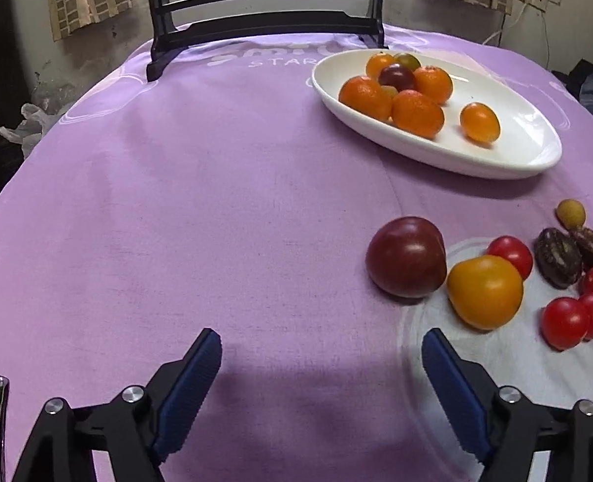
How far does the camera sit from the spot at pixel [340, 75]? [millimetres]
Answer: 286
Between the spot at pixel [475, 184] and the spot at pixel [269, 411], which is at greater depth?
Answer: spot at pixel [475, 184]
The spot at pixel [255, 124] and the spot at pixel [340, 75]: distance? [millimetres]
Answer: 114
What depth does the camera see the spot at pixel [106, 308] at? [millimetres]
Answer: 149
camera to the spot at pixel [126, 320] distance pls
[millimetres]
Answer: 145
How much is the distance from the spot at pixel [269, 411] to the spot at pixel [475, 184]? [millimetres]
Answer: 210
Camera distance of the spot at pixel [255, 124]? [millimetres]
Answer: 253
